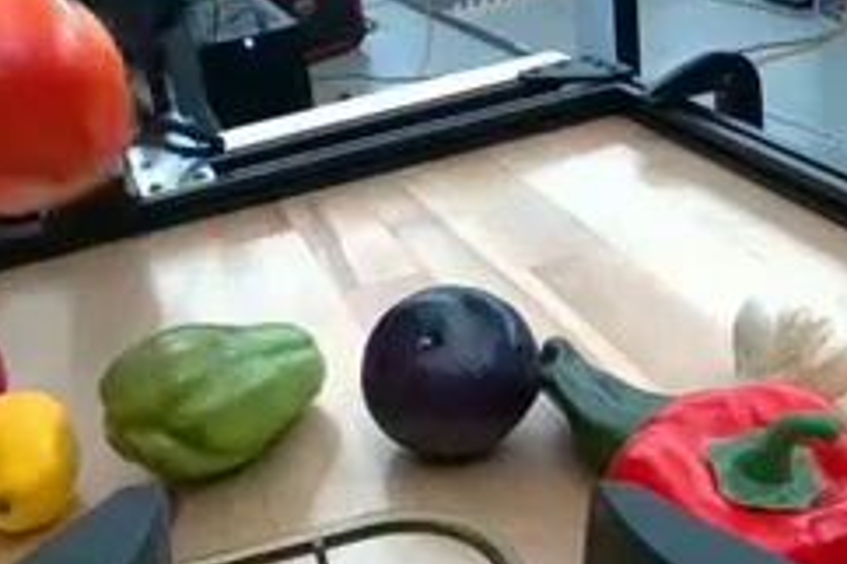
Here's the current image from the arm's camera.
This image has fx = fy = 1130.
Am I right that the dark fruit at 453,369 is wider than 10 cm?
No.

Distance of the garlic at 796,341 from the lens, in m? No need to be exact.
Looking through the camera, the garlic at 796,341 is about 0.41 m away.

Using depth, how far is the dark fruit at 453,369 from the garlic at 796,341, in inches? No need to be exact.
Between the dark fruit at 453,369 and the garlic at 796,341, the distance is 5 in.

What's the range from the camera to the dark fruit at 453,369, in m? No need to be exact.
From where the picture was taken, the dark fruit at 453,369 is about 0.42 m away.

